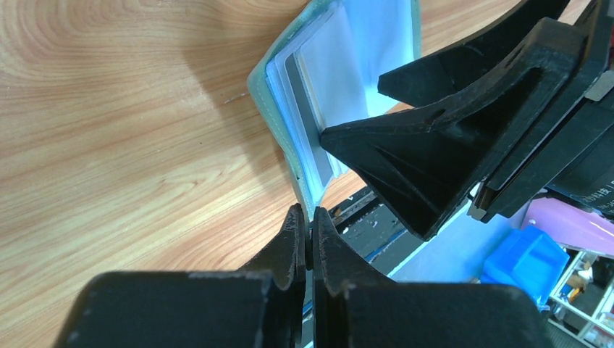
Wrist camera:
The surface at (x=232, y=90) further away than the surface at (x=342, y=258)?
yes
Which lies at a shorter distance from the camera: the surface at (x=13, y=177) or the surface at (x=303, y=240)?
the surface at (x=303, y=240)
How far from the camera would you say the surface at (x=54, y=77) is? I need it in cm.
12.0cm
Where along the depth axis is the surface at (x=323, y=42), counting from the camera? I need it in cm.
17.4cm
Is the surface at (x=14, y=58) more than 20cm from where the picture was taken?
no
